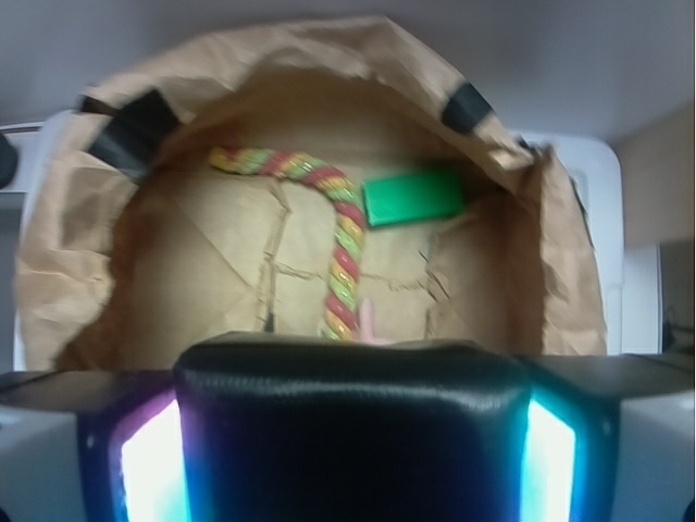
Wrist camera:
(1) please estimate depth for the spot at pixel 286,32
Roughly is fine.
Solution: 0.15m
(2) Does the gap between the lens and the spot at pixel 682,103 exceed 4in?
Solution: yes
